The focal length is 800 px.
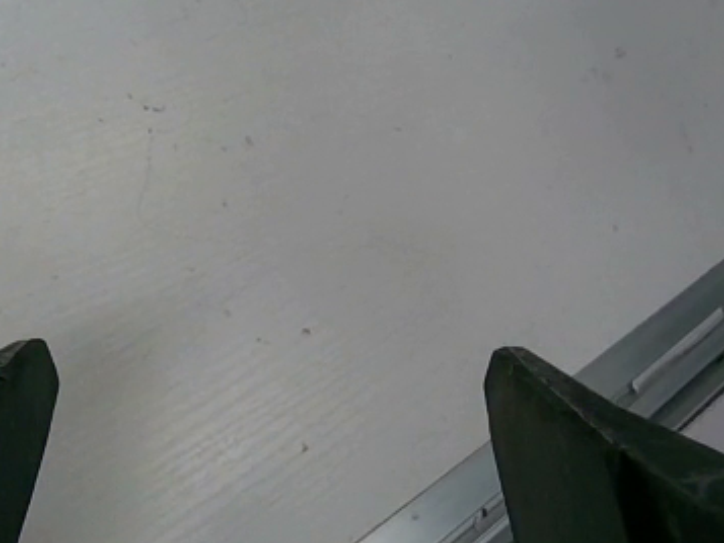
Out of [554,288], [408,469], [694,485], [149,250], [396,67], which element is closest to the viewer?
[694,485]

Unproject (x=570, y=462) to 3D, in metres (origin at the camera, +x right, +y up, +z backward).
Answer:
(0.027, -0.025, -0.107)

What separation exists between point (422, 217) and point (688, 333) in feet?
0.482

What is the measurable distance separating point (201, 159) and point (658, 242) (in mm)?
211

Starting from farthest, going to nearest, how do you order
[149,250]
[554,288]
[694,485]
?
[554,288] > [149,250] > [694,485]

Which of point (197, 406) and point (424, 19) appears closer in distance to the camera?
point (197, 406)

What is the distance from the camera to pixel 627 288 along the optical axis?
1.132ft

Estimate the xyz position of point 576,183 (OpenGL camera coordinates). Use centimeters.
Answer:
(8.8, 3.6, -33.8)

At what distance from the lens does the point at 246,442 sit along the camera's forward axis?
0.247 meters

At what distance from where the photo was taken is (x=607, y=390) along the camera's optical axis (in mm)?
332

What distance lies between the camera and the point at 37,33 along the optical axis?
0.756ft

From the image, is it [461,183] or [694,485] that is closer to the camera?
[694,485]

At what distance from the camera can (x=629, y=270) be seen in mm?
347

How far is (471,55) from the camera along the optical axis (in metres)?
0.318

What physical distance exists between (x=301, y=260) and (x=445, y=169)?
0.072m

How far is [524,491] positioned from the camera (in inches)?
5.05

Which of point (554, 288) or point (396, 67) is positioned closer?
point (396, 67)

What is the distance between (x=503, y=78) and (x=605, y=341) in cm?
11.5

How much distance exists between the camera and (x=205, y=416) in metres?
0.241

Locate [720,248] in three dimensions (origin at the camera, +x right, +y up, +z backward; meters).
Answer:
(0.165, 0.011, -0.380)

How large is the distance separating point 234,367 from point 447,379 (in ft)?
0.270

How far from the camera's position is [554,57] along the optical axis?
13.46 inches

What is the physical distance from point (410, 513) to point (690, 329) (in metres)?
0.165
